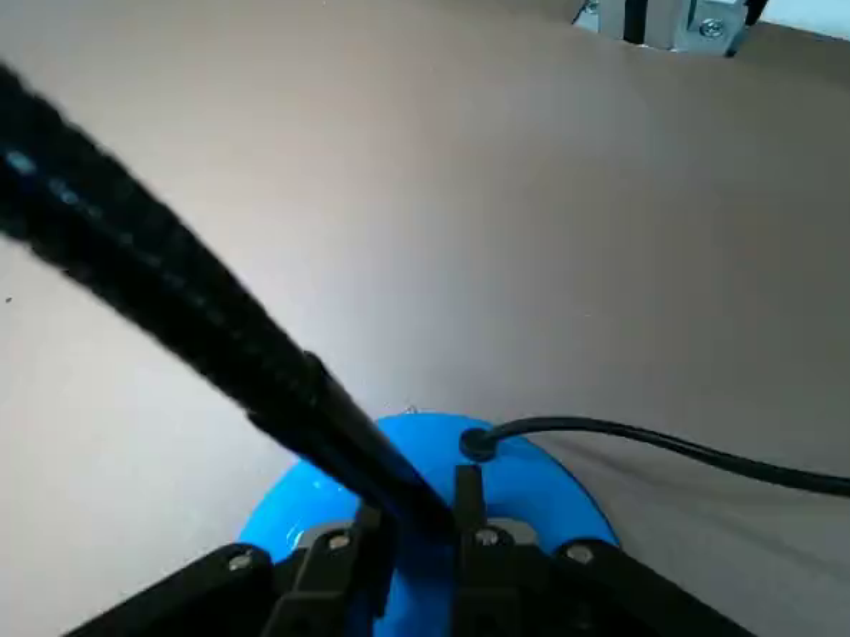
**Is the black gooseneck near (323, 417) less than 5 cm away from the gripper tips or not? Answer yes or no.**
No.

